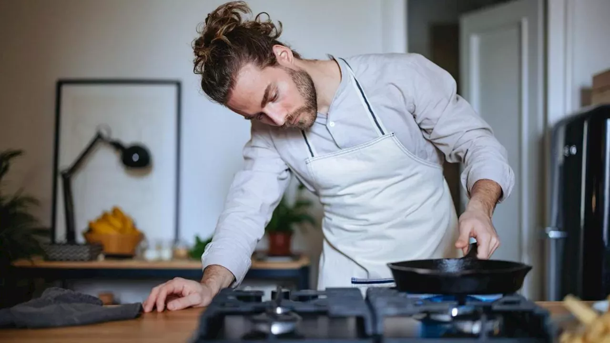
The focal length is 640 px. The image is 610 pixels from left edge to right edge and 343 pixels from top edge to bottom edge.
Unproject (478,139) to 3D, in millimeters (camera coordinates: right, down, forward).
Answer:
(405, -75, 1499)

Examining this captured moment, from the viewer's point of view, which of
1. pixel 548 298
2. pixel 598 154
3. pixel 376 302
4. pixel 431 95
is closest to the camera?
pixel 376 302

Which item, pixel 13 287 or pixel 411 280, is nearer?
pixel 411 280

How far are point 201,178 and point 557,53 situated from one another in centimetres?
193

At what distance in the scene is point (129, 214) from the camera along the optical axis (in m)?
3.35

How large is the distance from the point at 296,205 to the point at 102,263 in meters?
0.94

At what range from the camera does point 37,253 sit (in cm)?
297

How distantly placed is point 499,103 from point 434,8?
1675 mm

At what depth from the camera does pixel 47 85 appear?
3426 millimetres

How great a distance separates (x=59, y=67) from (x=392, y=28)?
1.77m

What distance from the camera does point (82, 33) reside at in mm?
3416

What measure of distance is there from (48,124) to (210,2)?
108cm

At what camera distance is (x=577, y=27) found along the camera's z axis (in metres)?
3.22

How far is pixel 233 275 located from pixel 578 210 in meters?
1.82

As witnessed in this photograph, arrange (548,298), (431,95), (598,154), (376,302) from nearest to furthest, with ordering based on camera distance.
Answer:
(376,302), (431,95), (598,154), (548,298)

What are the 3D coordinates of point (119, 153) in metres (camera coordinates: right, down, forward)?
(-0.97, -0.10, 3.36)

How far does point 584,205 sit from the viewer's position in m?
2.66

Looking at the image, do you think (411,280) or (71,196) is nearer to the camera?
(411,280)

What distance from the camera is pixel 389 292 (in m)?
1.04

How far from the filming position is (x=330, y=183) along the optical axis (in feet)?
5.46

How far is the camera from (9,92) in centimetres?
344

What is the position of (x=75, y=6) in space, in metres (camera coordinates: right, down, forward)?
(-1.22, -0.87, 3.42)

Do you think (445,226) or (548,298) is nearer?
(445,226)
